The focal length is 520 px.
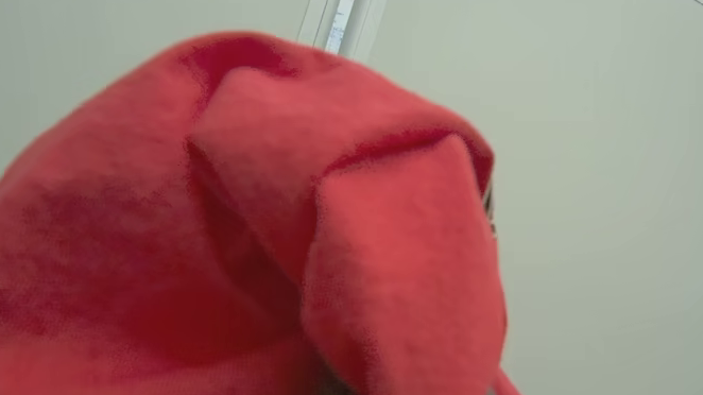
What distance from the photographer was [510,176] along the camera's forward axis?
641mm

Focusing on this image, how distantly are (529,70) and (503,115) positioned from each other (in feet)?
0.227

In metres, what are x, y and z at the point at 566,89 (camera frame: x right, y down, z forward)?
(0.280, -0.141, 0.667)

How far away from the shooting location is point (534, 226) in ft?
2.161

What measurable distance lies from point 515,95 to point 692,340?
1.584 ft

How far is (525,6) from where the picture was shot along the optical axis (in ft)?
2.137

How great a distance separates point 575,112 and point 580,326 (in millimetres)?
292

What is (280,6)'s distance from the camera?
580 mm

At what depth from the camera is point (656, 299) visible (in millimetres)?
713

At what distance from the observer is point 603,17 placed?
68.6cm

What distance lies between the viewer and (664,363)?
0.717 metres

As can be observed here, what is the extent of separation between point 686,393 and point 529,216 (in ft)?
1.338

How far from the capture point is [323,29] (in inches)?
22.98

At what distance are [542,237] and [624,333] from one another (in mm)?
204

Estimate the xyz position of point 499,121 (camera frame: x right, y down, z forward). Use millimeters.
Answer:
(182, -94, 637)

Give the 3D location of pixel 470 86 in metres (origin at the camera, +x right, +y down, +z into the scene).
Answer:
(0.143, -0.133, 0.627)

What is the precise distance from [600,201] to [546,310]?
170mm

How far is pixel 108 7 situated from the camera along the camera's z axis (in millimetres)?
532
